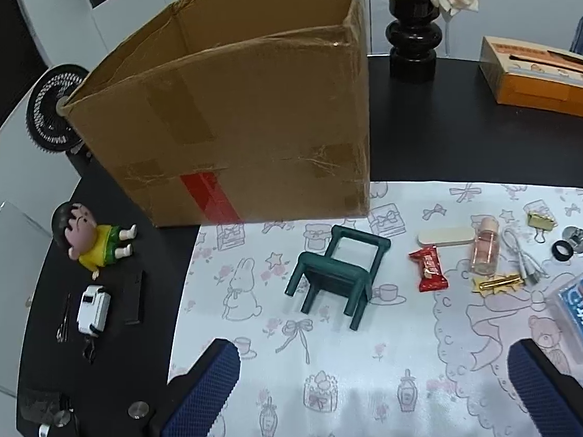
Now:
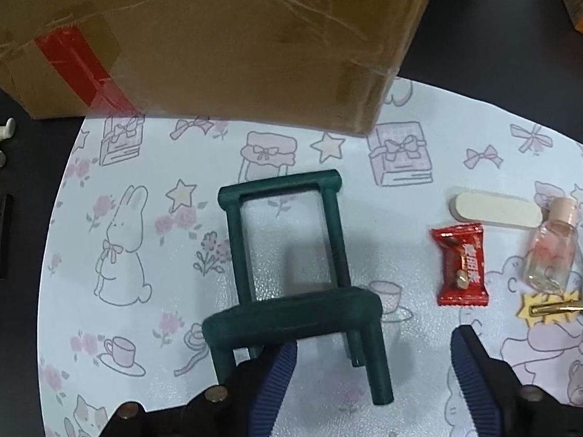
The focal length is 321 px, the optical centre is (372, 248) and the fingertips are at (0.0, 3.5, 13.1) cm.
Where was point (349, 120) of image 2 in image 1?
[355, 210]
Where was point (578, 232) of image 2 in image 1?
[502, 235]
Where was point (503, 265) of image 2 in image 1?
[456, 265]
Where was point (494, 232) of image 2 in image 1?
[446, 249]
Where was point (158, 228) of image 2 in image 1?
[263, 277]
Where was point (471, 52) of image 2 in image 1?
[424, 149]
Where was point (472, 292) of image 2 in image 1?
[436, 280]
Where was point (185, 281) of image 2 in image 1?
[280, 300]
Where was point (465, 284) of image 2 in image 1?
[430, 275]
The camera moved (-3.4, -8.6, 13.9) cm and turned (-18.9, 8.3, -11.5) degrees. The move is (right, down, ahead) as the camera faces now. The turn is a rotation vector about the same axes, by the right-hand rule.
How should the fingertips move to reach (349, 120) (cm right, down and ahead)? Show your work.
Same point in image 1: (355, 210)
Lens distortion: too large to triangulate
Estimated depth ≈ 16.0 cm
Right of the camera ≈ -1.3 cm
Down from the camera ≈ -6.7 cm
Offset = (right, down, depth) − fingertips = (-1.3, -6.7, 16.0) − (0.0, 3.5, 13.1) = (-1.3, -10.2, 2.9) cm
Would the fingertips close on that exact spot? no
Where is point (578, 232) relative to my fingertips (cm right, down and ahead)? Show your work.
Same point in image 1: (502, 235)
Lens distortion: too large to triangulate
Estimated depth ≈ 18.8 cm
Right of the camera ≈ 14.1 cm
Down from the camera ≈ -1.0 cm
Offset = (right, down, depth) − fingertips = (14.1, -1.0, 18.8) − (0.0, 3.5, 13.1) = (14.1, -4.5, 5.7) cm
Would the fingertips close on that exact spot? no
